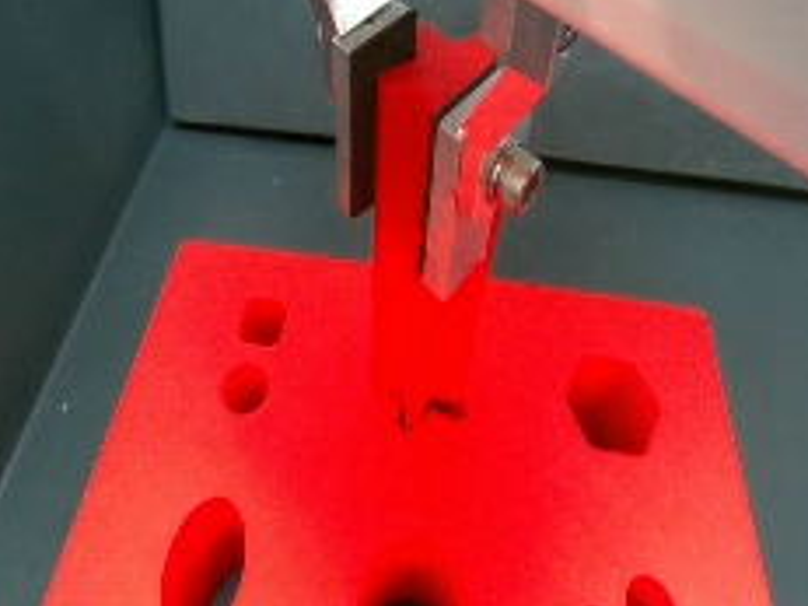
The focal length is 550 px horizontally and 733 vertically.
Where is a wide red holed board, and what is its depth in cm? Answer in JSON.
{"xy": [582, 541], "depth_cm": 18.0}
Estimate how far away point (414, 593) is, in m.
0.21
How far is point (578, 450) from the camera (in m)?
0.20
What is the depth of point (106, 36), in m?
0.32
